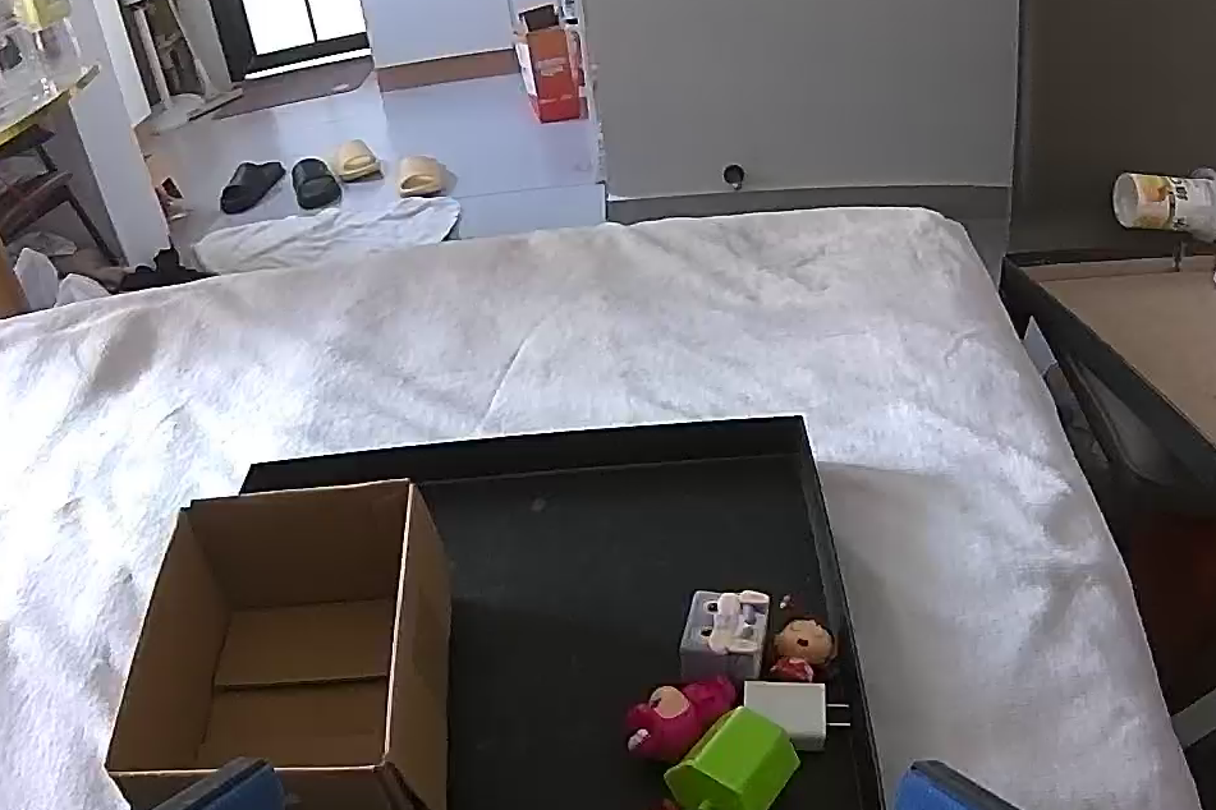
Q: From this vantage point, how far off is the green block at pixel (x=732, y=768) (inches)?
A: approx. 17.7 in
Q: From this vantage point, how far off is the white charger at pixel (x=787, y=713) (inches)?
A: approx. 19.6 in
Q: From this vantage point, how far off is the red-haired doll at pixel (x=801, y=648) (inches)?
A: approx. 20.5 in
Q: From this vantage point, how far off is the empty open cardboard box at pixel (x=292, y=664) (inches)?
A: approx. 22.1 in
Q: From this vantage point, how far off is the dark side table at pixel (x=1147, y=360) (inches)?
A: approx. 26.3 in
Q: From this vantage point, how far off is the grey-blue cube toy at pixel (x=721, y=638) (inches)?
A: approx. 20.3 in
